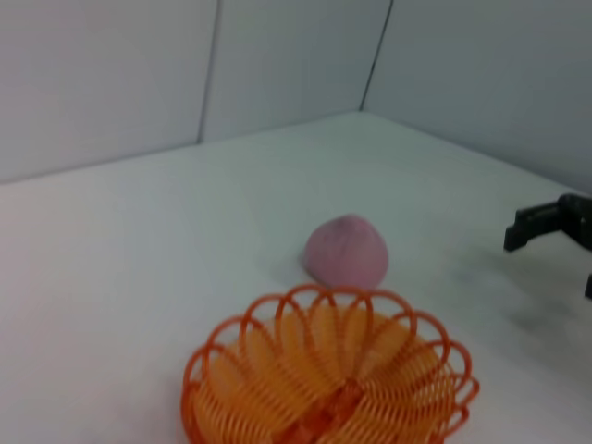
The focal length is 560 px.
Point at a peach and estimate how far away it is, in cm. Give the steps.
Pixel: (346, 252)
Edges: (304, 247), (387, 253)
Span in the image = sqrt((387 - 304)**2 + (253 - 247)**2) = 83 px
Physical span ~ 6.3 cm
Depth = focal length * physical span / span in the image = 560 * 6.3 / 83 = 42.5 cm
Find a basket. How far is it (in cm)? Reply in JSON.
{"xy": [329, 376], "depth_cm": 32.8}
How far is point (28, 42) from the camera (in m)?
0.419
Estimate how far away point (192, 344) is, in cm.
33.8
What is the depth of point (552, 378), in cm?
38.5
